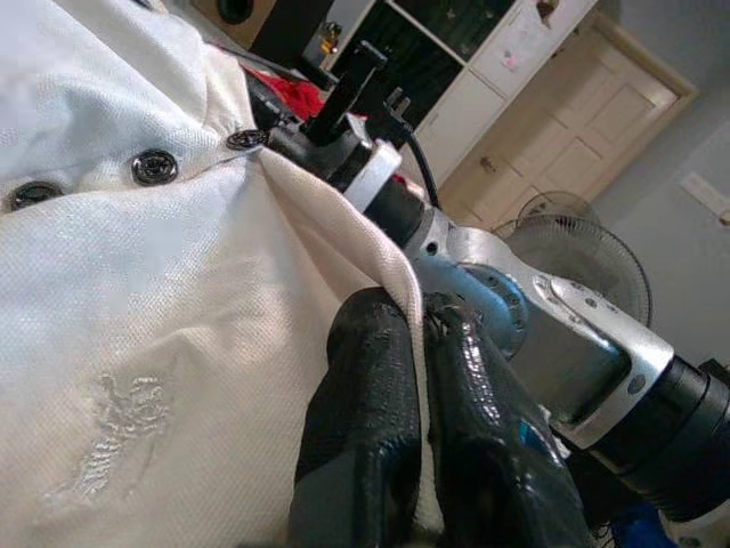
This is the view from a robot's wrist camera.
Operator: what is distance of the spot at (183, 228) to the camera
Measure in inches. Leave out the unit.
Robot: 4.2
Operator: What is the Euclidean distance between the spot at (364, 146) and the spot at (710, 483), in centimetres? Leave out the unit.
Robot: 20.1
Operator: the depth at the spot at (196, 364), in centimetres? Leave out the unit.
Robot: 9.1
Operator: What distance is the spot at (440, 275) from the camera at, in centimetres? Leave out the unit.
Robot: 20.9
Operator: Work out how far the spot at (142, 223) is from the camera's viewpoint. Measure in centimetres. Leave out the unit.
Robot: 10.1
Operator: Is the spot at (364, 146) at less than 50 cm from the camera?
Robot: Yes.
